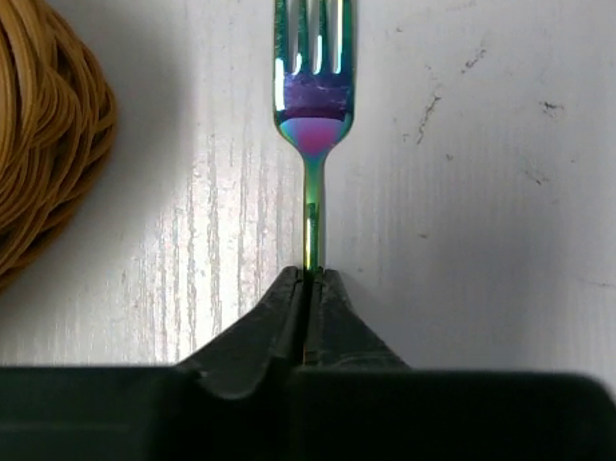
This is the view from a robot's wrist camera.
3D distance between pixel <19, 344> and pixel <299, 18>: 12.5 centimetres
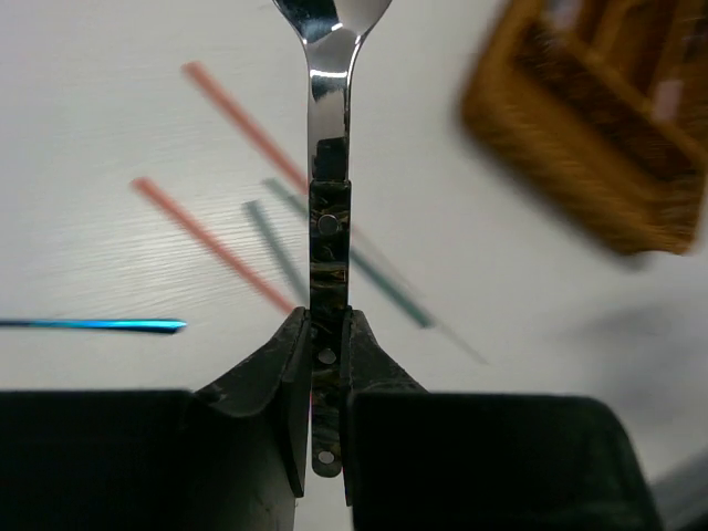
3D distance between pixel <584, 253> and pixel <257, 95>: 37.7 centimetres
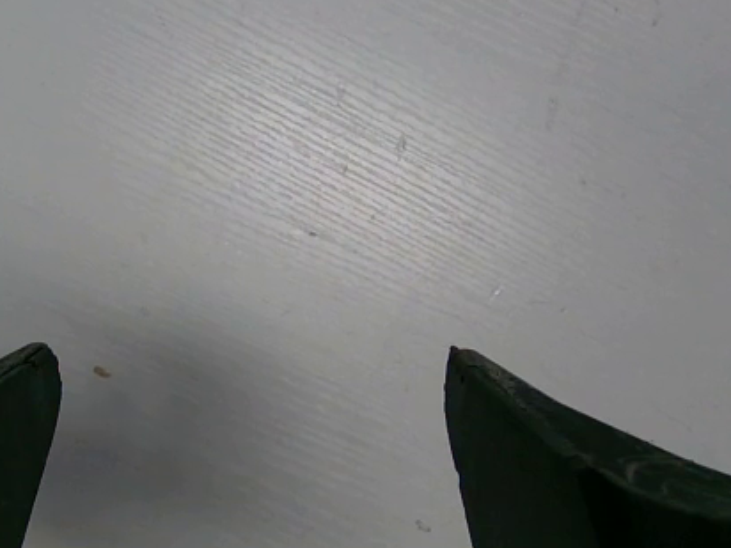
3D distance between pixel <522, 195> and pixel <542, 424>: 20.8 centimetres
